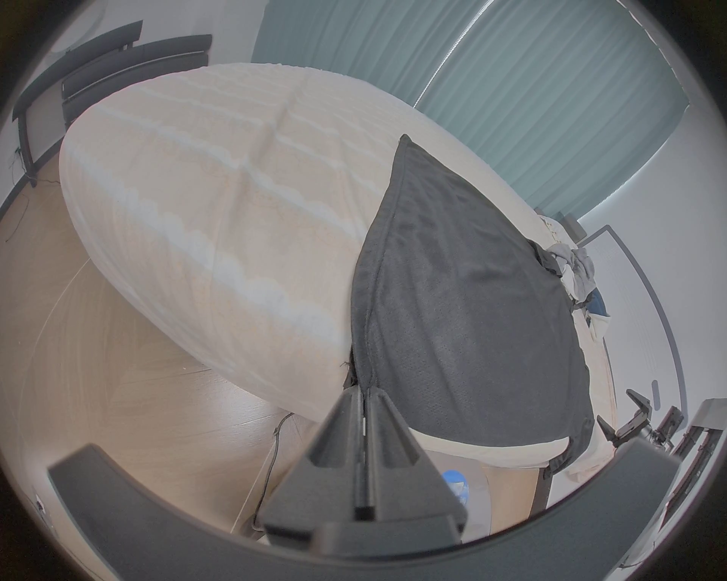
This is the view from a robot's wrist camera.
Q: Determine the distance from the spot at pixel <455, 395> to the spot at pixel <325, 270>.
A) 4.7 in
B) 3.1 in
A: A) 4.7 in
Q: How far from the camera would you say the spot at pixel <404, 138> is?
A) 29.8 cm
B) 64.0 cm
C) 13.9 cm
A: A) 29.8 cm
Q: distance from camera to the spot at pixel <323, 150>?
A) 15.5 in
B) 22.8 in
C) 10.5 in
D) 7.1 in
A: D) 7.1 in
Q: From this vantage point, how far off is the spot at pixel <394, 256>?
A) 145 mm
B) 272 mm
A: A) 145 mm
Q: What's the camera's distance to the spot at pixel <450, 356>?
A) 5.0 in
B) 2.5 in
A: A) 5.0 in
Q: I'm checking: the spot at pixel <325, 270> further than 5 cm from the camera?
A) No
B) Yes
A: B) Yes
